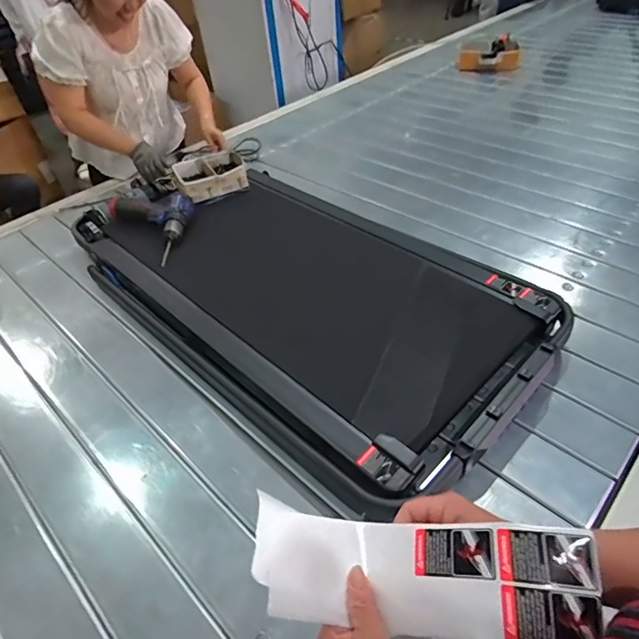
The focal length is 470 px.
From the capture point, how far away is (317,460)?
2.216 feet

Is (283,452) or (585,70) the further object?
(585,70)

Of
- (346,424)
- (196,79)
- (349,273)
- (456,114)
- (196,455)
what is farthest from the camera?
(456,114)

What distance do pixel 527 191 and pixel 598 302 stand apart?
46.5 centimetres

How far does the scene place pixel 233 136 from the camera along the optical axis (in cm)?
205.4

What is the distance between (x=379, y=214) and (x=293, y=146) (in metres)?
0.630

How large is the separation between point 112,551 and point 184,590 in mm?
125

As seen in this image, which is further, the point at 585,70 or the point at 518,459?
the point at 585,70

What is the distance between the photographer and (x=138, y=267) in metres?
1.052

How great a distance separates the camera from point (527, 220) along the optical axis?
118.3cm

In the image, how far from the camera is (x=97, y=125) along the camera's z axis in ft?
4.667

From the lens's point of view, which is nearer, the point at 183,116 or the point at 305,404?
the point at 305,404

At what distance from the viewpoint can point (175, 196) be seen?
1.144 m

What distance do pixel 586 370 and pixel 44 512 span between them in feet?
3.021

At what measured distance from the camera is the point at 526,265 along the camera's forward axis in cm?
106.4

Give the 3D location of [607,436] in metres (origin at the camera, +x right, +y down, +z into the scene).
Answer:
(0.462, 0.188, 0.750)

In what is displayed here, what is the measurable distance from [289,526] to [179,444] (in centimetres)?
44.4

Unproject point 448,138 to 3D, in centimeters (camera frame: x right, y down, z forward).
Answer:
(46.3, -64.8, 167.0)

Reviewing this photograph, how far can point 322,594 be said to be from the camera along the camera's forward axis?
1.189 feet

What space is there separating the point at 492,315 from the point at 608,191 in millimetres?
702

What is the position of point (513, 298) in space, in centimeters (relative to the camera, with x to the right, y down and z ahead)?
(36.0, -3.9, 86.6)

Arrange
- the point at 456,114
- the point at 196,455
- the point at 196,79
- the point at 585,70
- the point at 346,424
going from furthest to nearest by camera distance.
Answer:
the point at 585,70 > the point at 456,114 > the point at 196,79 > the point at 196,455 > the point at 346,424

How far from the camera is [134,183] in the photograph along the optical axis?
1.329 meters
